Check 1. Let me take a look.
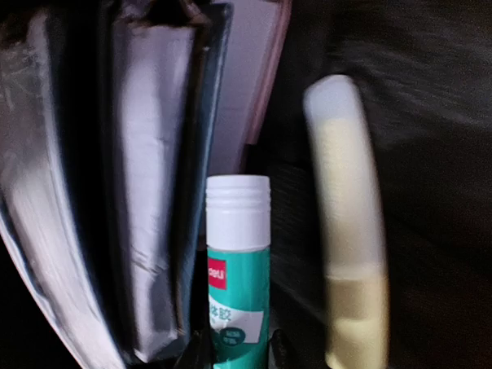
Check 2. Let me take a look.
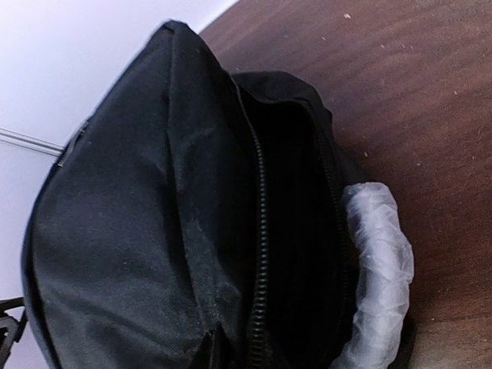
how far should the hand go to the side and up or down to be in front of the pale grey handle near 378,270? Slide 0.053 meters right and 0.023 meters up.
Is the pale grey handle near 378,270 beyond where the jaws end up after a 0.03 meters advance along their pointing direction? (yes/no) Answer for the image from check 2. No.
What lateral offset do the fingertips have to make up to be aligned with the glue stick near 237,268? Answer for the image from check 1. Looks like 0.001 meters left.
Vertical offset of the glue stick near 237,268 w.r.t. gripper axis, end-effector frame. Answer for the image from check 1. Looks like 0.038 meters up.
